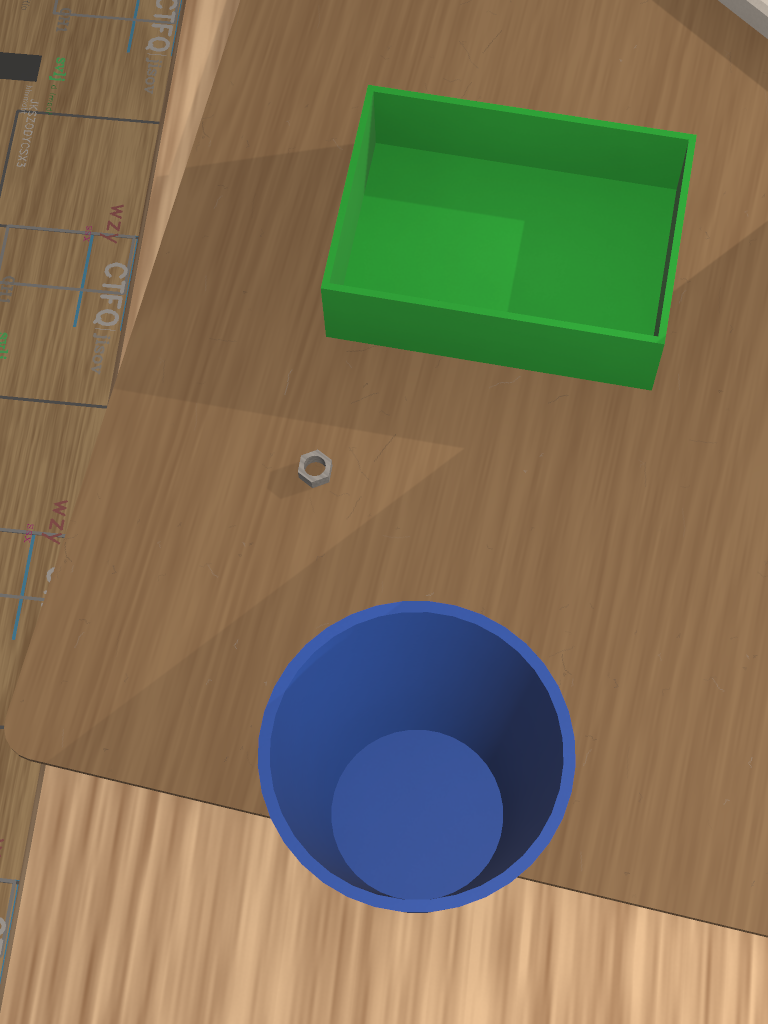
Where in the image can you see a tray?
[508, 237]

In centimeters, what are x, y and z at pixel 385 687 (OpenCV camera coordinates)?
(0.0, 4.8, 49.8)

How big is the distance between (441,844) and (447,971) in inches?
1.38

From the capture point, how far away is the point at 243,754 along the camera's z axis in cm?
52.8

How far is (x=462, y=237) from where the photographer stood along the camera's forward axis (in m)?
0.586

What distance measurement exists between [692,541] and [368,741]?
0.117 meters

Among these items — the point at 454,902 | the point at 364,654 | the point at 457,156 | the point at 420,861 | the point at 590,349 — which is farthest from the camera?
the point at 457,156

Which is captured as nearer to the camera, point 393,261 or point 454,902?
point 454,902

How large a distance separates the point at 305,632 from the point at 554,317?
0.130m

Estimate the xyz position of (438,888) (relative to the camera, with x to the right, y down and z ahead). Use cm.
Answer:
(1.5, 10.6, 50.9)

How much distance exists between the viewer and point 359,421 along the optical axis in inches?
22.29

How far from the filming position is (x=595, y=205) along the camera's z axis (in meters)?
0.589

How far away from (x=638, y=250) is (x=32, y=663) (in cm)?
23.2

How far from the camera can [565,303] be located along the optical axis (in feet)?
1.891

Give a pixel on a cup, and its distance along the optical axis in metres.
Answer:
(416, 756), 0.523 metres

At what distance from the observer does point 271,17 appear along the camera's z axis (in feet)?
2.042

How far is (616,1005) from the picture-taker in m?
0.503

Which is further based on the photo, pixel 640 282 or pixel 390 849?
pixel 640 282

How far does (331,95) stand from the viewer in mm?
610
